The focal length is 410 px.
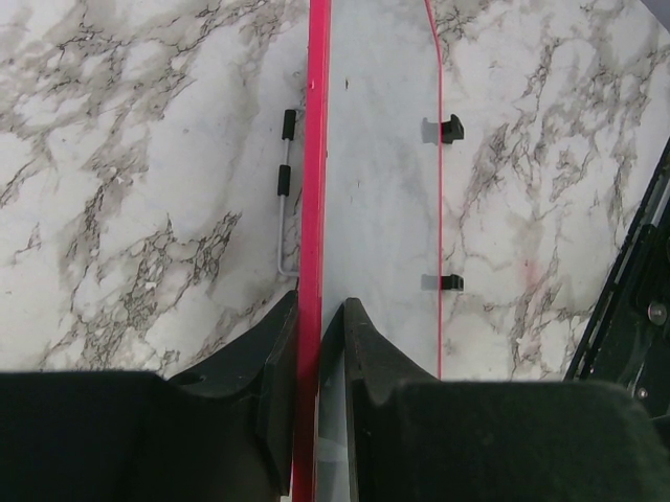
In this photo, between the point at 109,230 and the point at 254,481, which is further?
the point at 109,230

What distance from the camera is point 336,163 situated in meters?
0.141

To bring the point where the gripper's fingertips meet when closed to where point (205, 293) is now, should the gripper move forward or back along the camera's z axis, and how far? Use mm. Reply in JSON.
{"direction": "forward", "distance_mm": 184}

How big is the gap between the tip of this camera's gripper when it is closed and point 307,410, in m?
0.042

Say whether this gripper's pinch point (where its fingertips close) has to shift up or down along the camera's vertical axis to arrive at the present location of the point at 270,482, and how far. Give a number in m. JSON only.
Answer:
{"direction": "down", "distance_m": 0.026}

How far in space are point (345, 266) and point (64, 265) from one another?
0.853ft

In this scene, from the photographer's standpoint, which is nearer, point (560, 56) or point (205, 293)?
point (205, 293)

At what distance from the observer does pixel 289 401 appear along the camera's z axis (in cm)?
10.0

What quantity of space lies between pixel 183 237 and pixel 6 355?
0.146 metres

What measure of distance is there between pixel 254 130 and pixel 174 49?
93 millimetres

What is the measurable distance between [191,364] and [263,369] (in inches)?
10.71

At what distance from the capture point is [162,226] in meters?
0.327

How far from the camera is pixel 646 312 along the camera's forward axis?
18.95 inches

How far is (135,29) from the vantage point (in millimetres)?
335

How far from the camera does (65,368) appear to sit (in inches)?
11.71

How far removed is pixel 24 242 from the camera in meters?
0.297

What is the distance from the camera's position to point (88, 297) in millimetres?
306

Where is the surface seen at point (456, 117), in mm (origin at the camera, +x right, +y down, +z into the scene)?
(114, -133, 392)

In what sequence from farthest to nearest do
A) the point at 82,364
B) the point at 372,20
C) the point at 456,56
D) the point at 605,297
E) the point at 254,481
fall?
the point at 605,297 > the point at 456,56 > the point at 82,364 > the point at 372,20 > the point at 254,481

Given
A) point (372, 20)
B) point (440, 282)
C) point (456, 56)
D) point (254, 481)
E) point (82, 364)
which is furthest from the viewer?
point (456, 56)

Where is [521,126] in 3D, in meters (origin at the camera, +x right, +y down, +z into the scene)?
(0.206, -0.146, 0.456)

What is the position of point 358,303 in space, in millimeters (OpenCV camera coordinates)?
(7, 15, 132)

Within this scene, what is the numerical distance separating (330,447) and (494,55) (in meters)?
0.465

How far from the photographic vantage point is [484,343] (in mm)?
413

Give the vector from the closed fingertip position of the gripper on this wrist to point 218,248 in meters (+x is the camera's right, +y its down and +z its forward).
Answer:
(-0.093, -0.025, 0.190)

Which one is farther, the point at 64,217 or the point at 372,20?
the point at 64,217

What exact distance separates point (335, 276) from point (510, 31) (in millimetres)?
465
